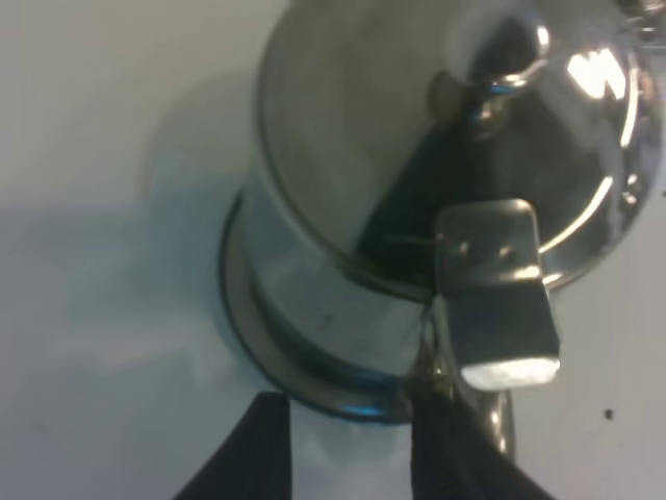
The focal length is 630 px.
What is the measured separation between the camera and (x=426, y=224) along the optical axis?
0.113 m

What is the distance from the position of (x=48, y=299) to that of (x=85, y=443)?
44 mm

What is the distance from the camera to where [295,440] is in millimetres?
181

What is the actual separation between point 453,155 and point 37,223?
0.140 metres

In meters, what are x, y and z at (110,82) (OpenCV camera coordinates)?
(-0.074, -0.055, 0.214)

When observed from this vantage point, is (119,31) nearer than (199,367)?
No

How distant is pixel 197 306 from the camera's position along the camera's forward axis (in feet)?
0.628

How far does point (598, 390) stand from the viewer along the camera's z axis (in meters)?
0.194

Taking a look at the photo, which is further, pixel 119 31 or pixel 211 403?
pixel 119 31

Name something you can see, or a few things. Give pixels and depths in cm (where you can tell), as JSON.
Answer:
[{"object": "teapot", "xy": [417, 155], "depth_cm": 11.3}, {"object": "handle", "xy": [502, 411]}]

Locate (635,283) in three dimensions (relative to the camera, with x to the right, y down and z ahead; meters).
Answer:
(0.098, 0.012, 0.207)

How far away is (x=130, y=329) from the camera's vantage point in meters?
0.188

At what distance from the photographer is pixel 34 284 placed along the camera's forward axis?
0.623 feet

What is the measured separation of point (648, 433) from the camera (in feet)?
0.628

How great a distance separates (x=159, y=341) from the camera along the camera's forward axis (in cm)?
18.7

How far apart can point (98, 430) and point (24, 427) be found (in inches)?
0.79

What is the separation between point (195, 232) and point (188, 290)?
0.061ft
